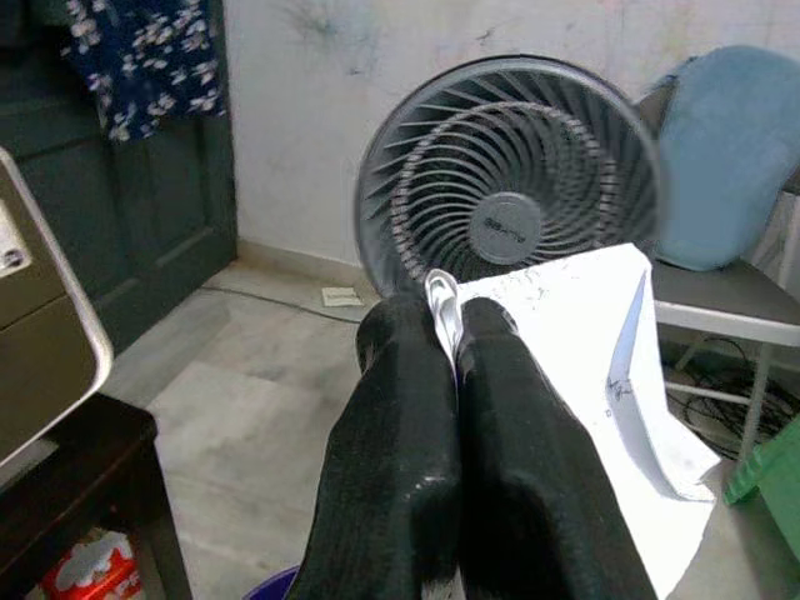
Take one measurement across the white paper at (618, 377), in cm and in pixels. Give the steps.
Real size ≈ 6.9 cm
Edges: (543, 265), (709, 512)
Apparent size = √((709 − 543)² + (512 − 265)²) = 298 px
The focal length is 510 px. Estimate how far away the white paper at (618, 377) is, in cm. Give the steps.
Distance from the camera = focal length × real size ÷ apparent size = 510 × 6.9 ÷ 298 = 11.8 cm
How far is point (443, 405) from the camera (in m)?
0.063
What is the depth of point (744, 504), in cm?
100.3
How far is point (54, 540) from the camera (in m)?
0.422
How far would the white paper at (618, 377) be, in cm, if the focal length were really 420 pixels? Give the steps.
Distance from the camera = focal length × real size ÷ apparent size = 420 × 6.9 ÷ 298 = 9.7 cm
